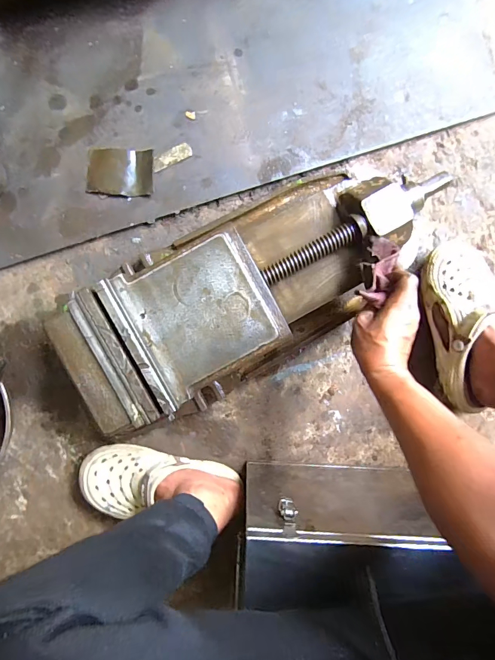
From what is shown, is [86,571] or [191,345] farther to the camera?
[191,345]

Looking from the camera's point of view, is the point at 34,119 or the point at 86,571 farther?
the point at 34,119

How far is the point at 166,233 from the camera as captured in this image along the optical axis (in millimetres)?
618

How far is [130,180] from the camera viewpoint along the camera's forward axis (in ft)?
1.975

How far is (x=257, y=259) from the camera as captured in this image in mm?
538

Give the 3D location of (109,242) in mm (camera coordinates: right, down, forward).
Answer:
(-236, -149, 616)

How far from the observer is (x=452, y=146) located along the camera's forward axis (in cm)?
63.4

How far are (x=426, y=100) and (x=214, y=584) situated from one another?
0.939m

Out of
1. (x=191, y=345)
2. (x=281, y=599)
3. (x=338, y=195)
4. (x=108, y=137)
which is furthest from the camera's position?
(x=108, y=137)

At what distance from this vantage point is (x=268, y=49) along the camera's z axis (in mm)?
615

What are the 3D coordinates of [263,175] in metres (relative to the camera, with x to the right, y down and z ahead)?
(0.027, -0.259, 0.605)

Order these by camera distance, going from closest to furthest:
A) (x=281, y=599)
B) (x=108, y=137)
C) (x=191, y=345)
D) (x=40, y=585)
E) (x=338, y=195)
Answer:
1. (x=40, y=585)
2. (x=281, y=599)
3. (x=191, y=345)
4. (x=338, y=195)
5. (x=108, y=137)

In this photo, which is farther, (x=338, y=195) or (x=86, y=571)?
(x=338, y=195)

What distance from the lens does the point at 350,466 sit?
63.1 centimetres

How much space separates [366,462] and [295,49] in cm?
72.1

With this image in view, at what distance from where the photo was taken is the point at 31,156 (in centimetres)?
61.2

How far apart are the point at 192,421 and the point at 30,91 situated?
630mm

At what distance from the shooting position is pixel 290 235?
0.539m

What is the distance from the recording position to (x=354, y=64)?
615 mm

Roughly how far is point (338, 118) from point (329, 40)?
0.136 meters

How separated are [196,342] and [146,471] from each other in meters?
0.230

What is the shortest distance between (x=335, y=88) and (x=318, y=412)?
0.554 m

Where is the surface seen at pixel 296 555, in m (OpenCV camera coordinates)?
(0.055, 0.254, 0.406)
